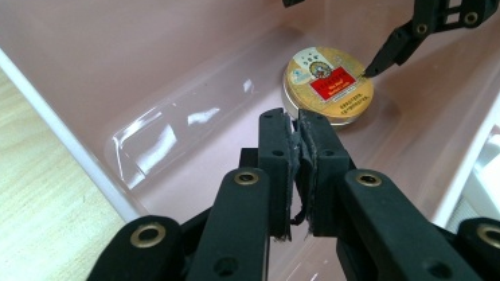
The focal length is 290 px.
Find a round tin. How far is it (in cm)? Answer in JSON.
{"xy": [328, 89], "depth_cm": 22.0}
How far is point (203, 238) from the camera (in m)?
0.054
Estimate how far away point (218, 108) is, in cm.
22.8
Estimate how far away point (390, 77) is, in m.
0.246
